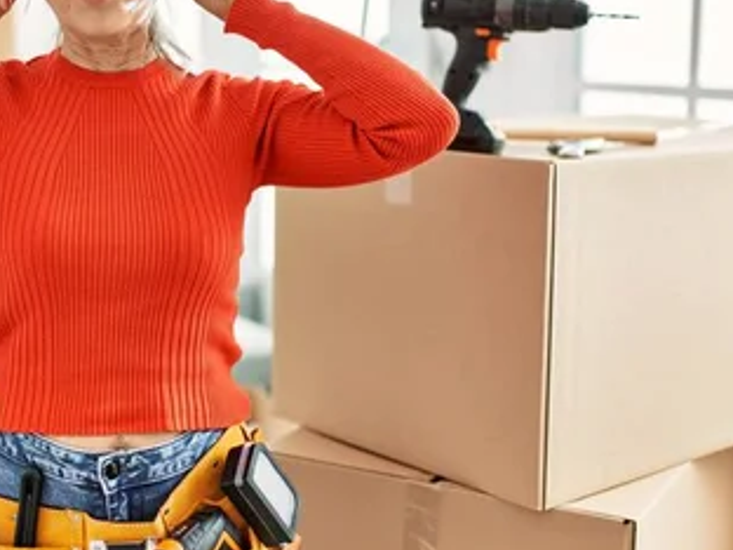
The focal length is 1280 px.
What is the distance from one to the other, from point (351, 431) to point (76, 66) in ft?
2.05

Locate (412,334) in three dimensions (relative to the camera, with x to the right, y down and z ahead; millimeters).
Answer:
(51, 67, 1457)

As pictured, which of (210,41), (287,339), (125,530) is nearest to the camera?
(125,530)

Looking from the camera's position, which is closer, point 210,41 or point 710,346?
point 710,346

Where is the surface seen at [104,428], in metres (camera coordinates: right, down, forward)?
(-0.22, 0.13, 1.09)

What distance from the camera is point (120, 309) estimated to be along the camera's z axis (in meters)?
1.10

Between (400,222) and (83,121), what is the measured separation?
45cm

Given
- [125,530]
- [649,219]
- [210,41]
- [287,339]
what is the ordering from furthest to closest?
[210,41], [287,339], [649,219], [125,530]

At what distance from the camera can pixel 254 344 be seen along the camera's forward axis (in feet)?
10.9

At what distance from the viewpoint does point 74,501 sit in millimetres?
1091

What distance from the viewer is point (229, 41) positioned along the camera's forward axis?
3.78 metres

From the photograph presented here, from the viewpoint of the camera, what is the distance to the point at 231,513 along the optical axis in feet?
3.70

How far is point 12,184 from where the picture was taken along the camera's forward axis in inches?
43.0

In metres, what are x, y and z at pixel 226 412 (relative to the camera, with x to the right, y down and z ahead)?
(-0.13, 0.12, 1.16)

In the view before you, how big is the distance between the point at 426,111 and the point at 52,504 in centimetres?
47

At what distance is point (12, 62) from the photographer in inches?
46.2

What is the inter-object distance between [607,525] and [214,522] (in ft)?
1.55

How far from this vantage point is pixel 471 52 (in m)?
1.50

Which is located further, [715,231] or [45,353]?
[715,231]

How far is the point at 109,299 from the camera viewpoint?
109 cm

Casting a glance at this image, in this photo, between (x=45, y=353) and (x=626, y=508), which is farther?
(x=626, y=508)

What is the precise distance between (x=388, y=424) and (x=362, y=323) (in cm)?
12

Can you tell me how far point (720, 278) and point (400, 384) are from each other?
1.25ft
